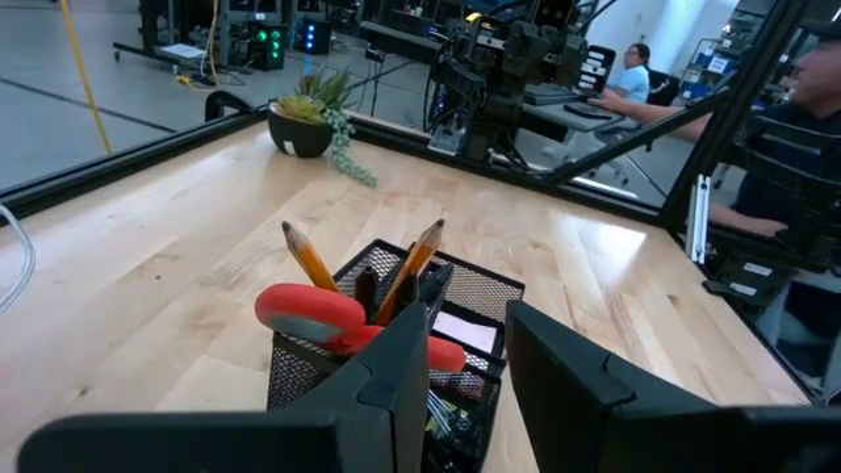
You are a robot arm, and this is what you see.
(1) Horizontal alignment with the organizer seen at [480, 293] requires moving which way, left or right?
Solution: right
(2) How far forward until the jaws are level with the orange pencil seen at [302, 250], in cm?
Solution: approx. 4.5 centimeters
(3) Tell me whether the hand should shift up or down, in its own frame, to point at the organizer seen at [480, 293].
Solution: down
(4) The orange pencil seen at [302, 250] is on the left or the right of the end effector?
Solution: left
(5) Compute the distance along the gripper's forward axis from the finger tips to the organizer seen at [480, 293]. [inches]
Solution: approx. 8.6 inches
